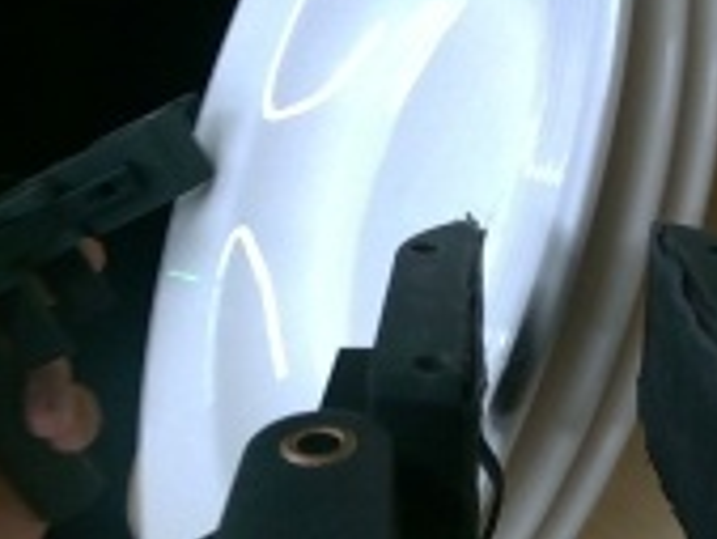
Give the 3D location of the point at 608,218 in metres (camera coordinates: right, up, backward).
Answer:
(0.026, 0.005, -0.093)

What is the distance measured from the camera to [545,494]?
9.7cm

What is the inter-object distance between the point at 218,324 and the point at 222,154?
0.166 feet

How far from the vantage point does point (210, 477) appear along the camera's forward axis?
0.820 ft

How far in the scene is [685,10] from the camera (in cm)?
9.3

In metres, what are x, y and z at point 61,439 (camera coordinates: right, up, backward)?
(-0.092, -0.053, -0.306)

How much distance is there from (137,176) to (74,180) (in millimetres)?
18

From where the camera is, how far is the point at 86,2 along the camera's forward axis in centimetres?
94.3

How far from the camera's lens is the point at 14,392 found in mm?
292

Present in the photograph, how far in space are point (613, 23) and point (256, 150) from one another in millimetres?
190

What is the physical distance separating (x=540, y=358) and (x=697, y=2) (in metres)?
0.044

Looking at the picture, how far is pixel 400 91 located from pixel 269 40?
0.158 ft

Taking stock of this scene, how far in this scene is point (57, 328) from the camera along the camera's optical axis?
11.71 inches

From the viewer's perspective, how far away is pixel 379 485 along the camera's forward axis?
6.8cm

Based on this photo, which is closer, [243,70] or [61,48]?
[243,70]

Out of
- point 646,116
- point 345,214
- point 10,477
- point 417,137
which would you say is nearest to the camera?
point 646,116

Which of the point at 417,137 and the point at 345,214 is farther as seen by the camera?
the point at 345,214

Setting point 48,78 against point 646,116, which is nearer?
point 646,116

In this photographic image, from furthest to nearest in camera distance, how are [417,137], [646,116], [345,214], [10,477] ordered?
[10,477]
[345,214]
[417,137]
[646,116]

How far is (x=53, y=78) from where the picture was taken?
956 millimetres

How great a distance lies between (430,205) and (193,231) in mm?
90

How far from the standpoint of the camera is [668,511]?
0.152 meters

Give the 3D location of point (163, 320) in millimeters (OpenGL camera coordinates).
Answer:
(-57, -15, -285)
